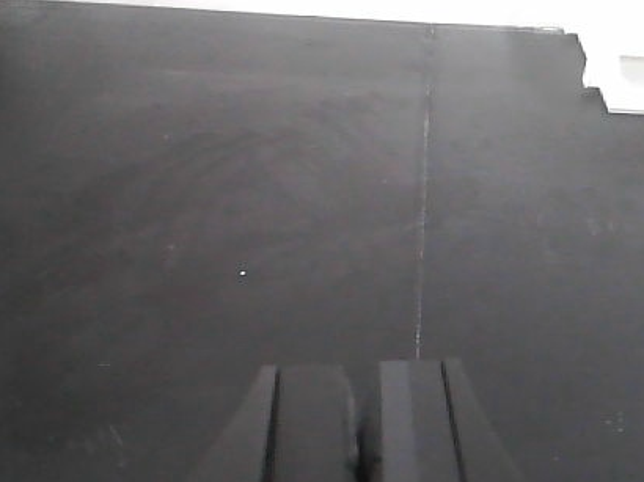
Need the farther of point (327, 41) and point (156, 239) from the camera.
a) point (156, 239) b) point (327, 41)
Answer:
b
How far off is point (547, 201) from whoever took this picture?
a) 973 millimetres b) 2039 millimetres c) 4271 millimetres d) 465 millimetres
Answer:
d
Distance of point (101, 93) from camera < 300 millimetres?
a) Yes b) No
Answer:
b
